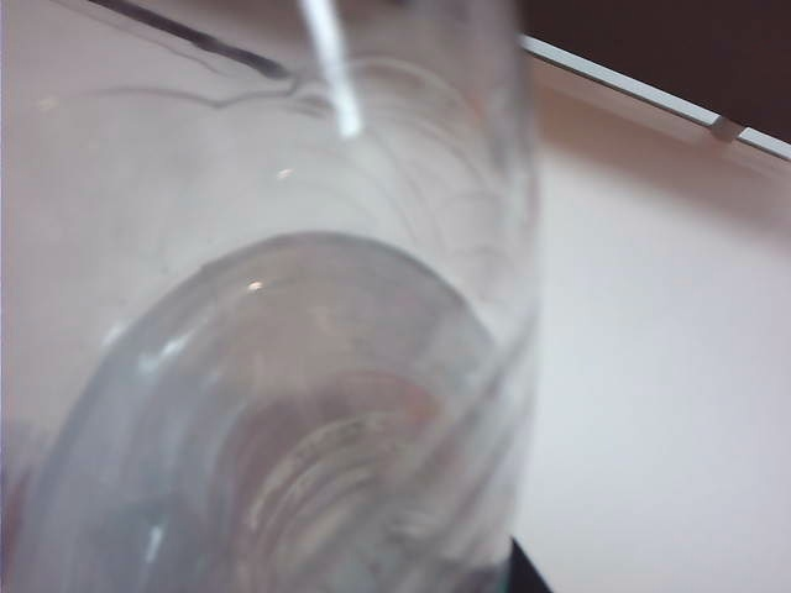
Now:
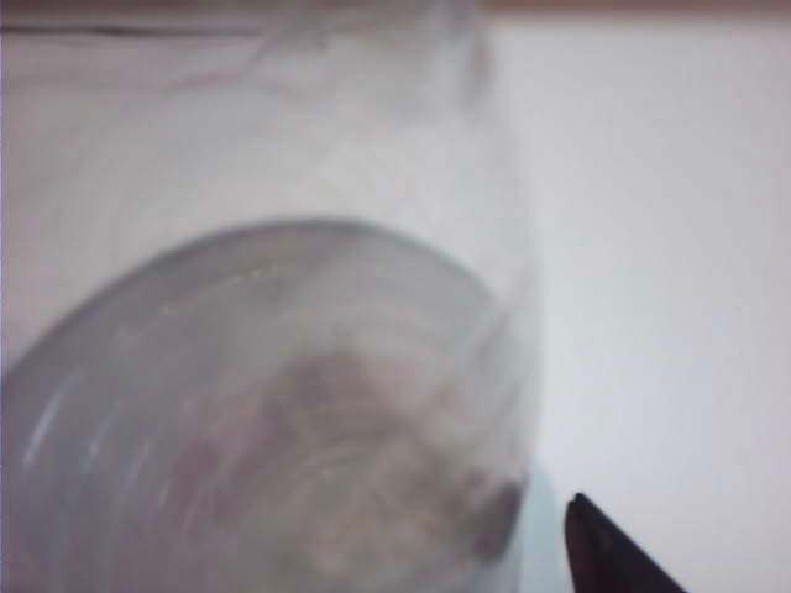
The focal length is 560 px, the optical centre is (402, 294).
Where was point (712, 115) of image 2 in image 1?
[626, 301]
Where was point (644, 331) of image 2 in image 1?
[563, 499]
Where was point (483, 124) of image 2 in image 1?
[465, 262]
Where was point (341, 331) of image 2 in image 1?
[351, 465]
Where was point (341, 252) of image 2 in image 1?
[348, 381]
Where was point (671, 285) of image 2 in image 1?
[583, 462]
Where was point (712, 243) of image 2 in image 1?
[611, 428]
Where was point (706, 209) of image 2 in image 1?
[611, 395]
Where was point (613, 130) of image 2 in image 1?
[560, 298]
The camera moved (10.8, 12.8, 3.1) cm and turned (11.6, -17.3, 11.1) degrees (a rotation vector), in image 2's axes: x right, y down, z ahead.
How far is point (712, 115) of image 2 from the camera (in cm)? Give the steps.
Match in image 1: (626, 301)
Lens distortion: small
With the camera's turn undone = (626, 301) rotated by (-11.6, 17.3, -11.1) degrees = (871, 357)
Disparity in y = 357 − 115 = 242 px
Pixels from centre = 357 − 294 = 63 px
Depth = (focal length × move down − pixels from centre × move ahead) ÷ disparity = (560 × 12.8 − 63 × 3.1) ÷ 242 = (7168 − 195.3) ÷ 242 = 6972.7 ÷ 242 = 28.8 cm
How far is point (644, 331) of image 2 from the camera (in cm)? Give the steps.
Match in image 1: (563, 499)
Lens distortion: small
With the camera's turn undone = (563, 499) rotated by (-11.6, 17.3, -11.1) degrees = (865, 625)
Disparity in y = 625 − 331 = 294 px
Pixels from centre = 625 − 294 = 331 px
Depth = (focal length × move down − pixels from centre × move ahead) ÷ disparity = (560 × 12.8 − 331 × 3.1) ÷ 294 = (7168 − 1026.1) ÷ 294 = 6141.9 ÷ 294 = 20.9 cm
